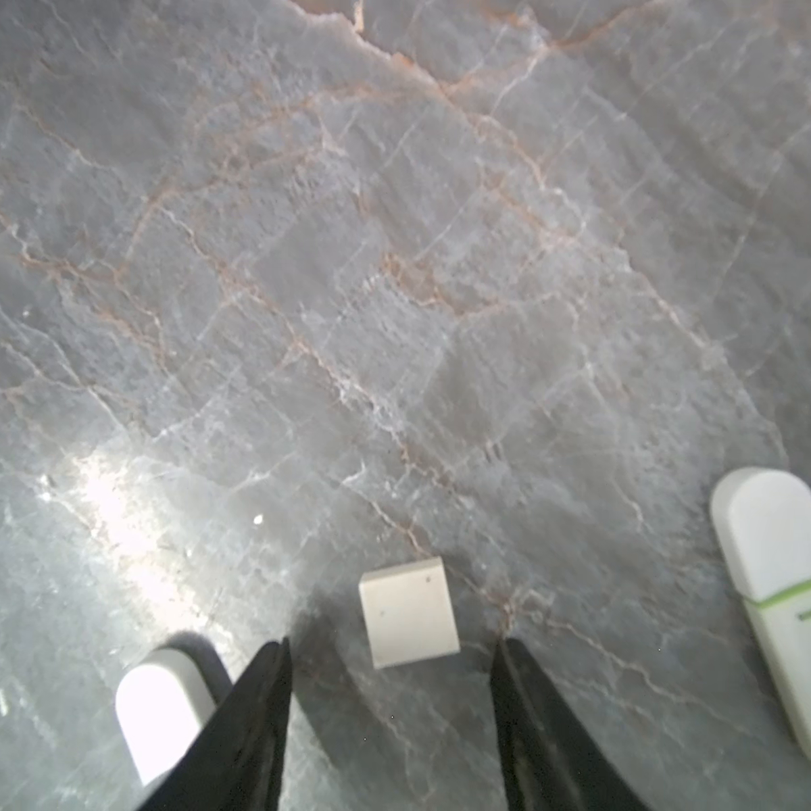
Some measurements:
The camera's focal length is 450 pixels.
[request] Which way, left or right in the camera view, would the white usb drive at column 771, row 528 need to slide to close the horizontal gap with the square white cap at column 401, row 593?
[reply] Left.
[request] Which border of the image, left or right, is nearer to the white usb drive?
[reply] Right.
